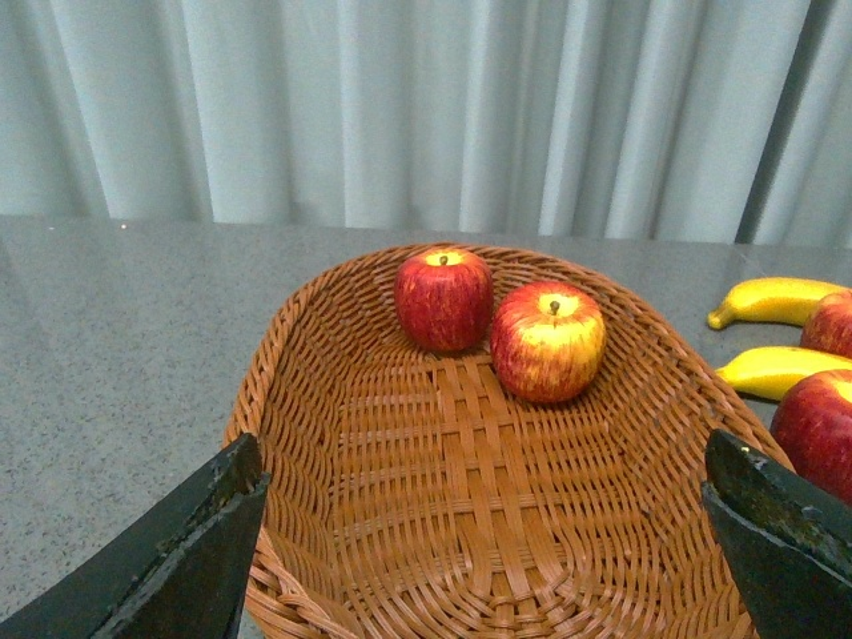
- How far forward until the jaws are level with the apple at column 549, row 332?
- 0.185 m
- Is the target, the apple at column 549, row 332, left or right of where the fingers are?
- right
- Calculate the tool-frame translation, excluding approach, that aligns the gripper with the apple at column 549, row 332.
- 0.062 m right / 0.086 m down
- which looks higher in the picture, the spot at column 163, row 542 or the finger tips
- the finger tips
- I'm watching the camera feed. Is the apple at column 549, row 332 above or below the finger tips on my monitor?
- above
